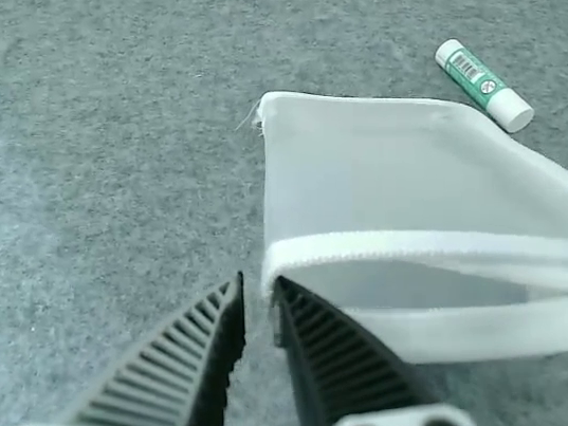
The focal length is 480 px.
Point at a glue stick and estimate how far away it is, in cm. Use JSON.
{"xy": [513, 113], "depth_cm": 34.4}
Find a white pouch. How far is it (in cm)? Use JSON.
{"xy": [471, 251], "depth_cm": 14.1}
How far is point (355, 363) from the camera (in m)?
0.09
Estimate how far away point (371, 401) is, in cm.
8.2
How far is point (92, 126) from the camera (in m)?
0.34
